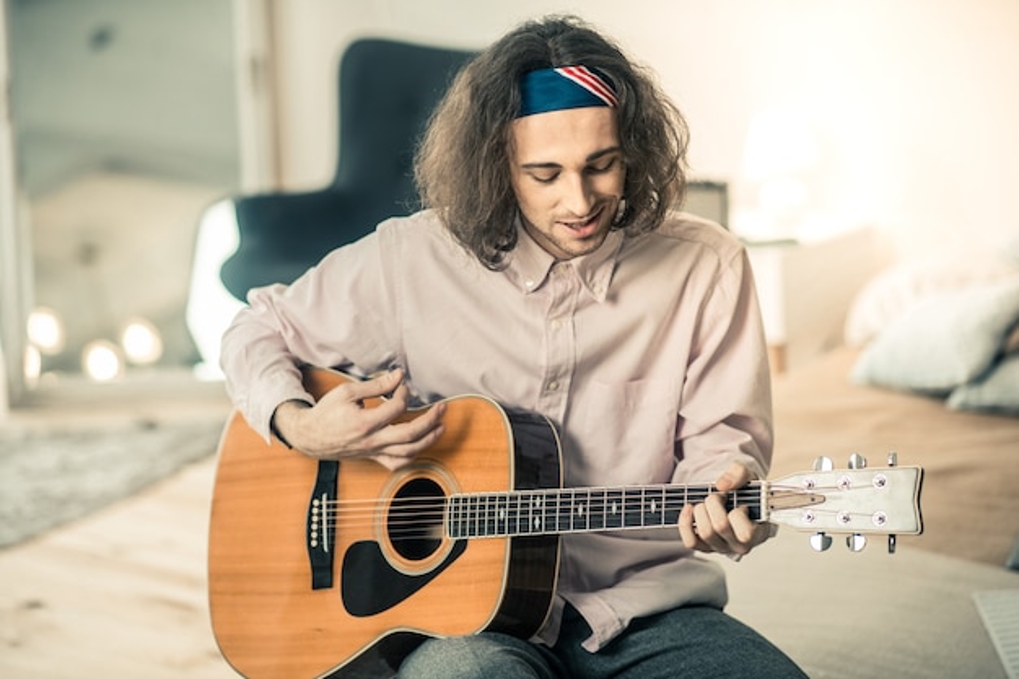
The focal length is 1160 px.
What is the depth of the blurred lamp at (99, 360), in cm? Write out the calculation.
Edge pixels: (101, 339), (101, 381)
True size ≈ 16.0 cm
Apparent size = 381 - 339 = 42 px
Distance = focal length * true size / apparent size = 1160 * 16.0 / 42 = 441.9 cm
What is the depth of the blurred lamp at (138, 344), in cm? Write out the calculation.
Edge pixels: (141, 318), (141, 365)
True size ≈ 17.7 cm
Apparent size = 365 - 318 = 47 px
Distance = focal length * true size / apparent size = 1160 * 17.7 / 47 = 436.9 cm
